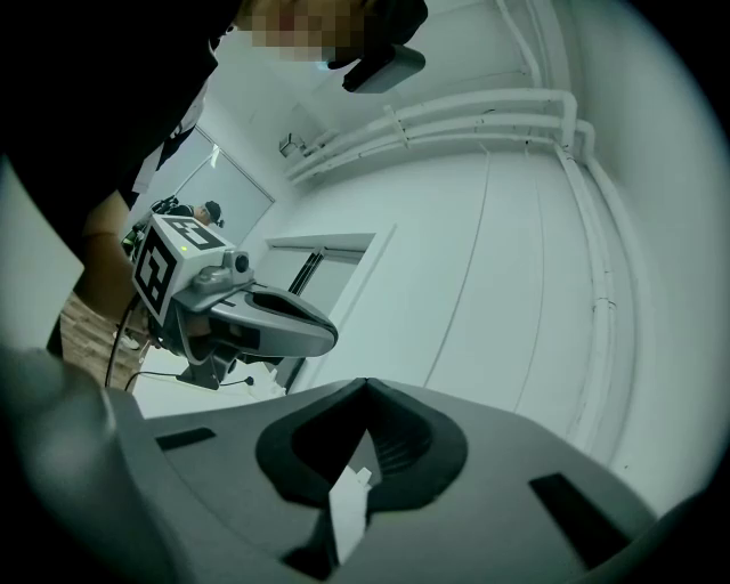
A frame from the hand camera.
Is the surface at (256, 186) less than 5 meters away from where the picture was taken? Write 1 for yes and 0 for no.
1
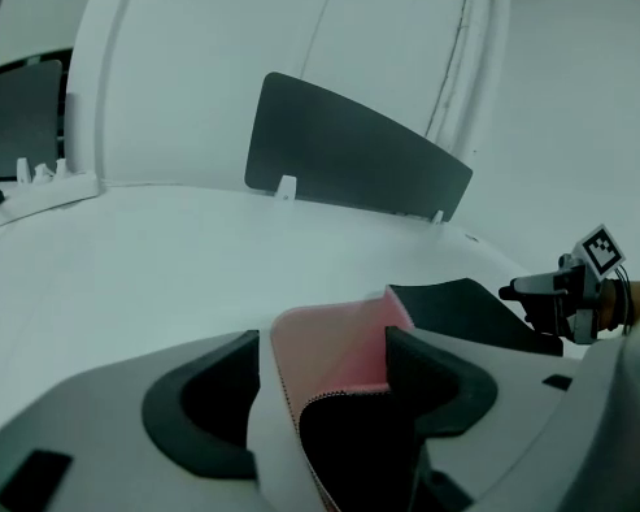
Is the surface at (330, 150) less than 0.8 meters away from where the picture was taken? Write 1 for yes and 0 for no.
1
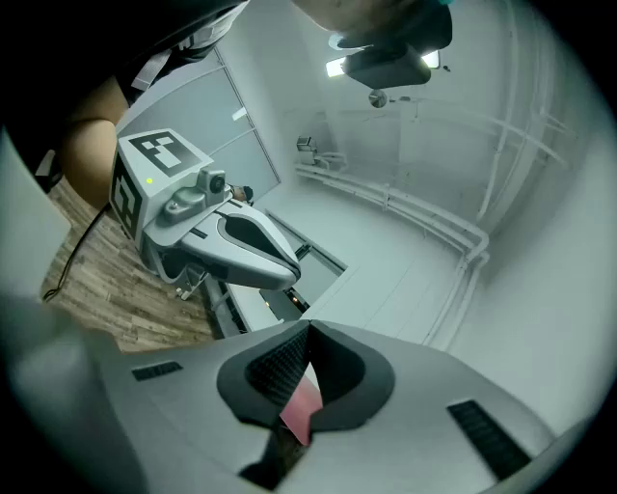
Is the surface at (367, 145) less than 4 meters away from where the picture was taken? Write 1 for yes and 0 for no.
1
